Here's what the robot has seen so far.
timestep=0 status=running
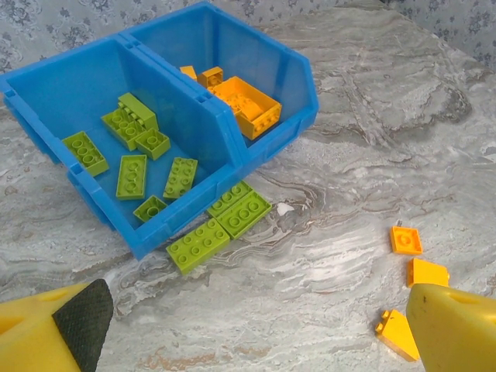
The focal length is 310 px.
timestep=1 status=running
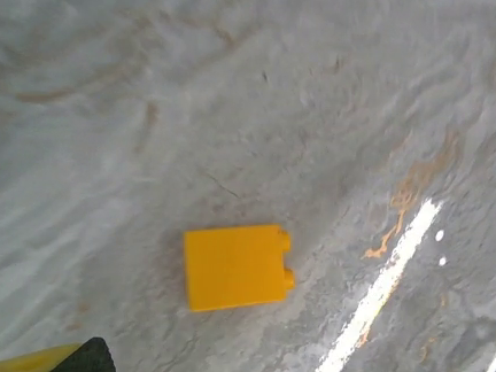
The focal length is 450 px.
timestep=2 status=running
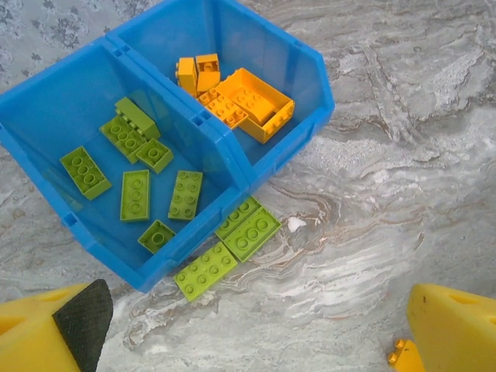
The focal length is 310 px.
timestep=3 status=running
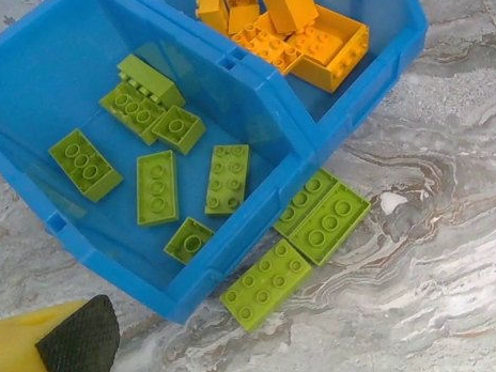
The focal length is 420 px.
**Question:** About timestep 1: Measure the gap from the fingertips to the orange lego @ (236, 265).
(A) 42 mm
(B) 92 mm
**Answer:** B

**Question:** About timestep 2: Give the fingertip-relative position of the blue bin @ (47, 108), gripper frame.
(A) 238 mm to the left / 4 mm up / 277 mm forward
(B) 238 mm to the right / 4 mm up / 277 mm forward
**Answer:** A

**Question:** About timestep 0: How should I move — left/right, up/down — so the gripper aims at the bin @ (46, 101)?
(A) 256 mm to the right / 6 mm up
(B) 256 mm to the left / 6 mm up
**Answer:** B

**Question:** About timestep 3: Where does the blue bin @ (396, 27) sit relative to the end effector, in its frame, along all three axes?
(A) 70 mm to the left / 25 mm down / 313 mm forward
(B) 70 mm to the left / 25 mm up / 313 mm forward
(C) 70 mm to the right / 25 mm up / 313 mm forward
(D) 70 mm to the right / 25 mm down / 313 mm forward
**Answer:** C

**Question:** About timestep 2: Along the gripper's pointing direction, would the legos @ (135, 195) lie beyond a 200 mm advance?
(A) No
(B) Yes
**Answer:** B

